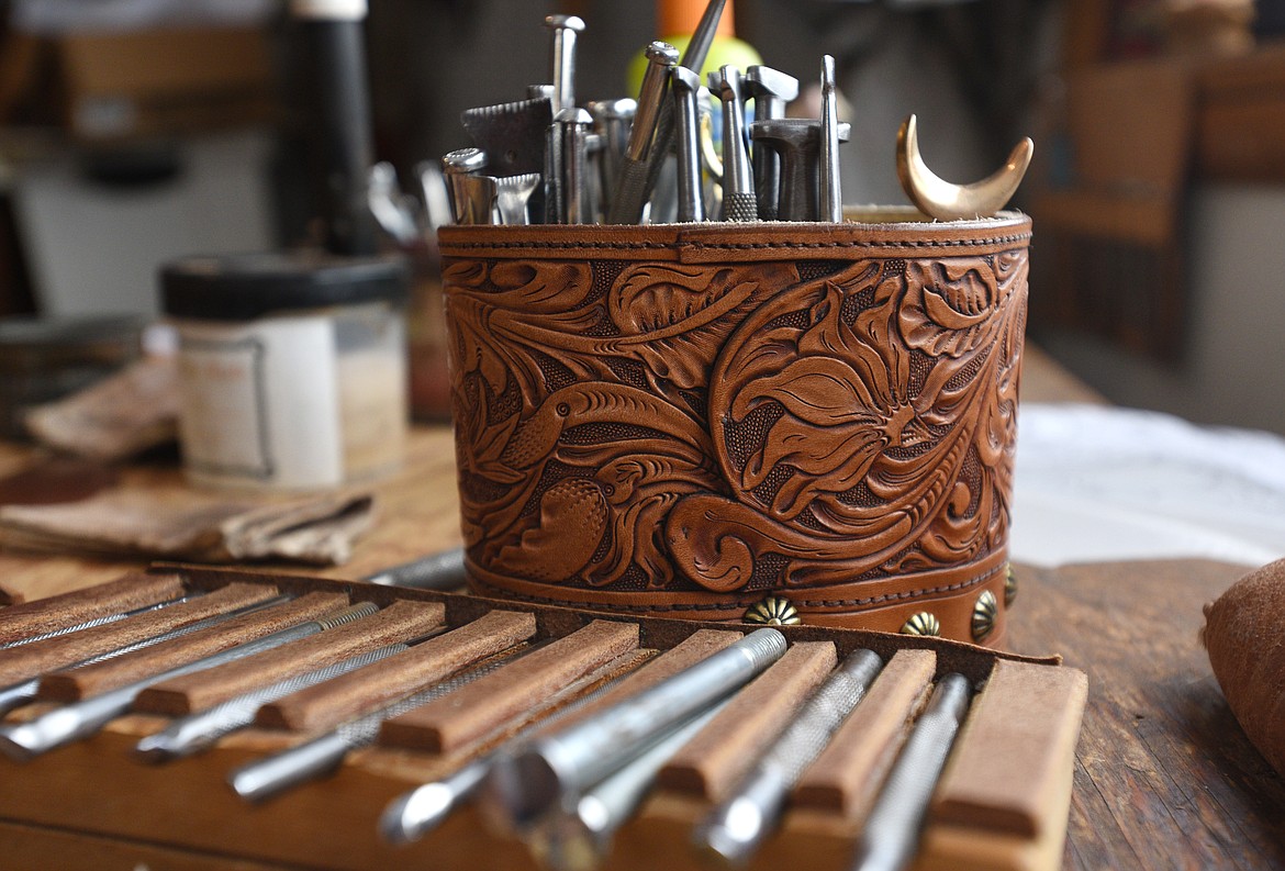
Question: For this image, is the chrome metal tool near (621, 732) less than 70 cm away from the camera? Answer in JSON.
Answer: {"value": true}

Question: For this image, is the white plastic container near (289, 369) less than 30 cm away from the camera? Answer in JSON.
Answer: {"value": false}

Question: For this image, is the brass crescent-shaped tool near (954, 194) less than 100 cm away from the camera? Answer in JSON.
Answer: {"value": true}

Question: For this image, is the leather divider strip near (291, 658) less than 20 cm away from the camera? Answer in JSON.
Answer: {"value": false}

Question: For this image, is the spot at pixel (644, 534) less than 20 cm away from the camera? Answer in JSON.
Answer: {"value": false}

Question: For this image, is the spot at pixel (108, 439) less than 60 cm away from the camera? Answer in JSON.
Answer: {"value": false}

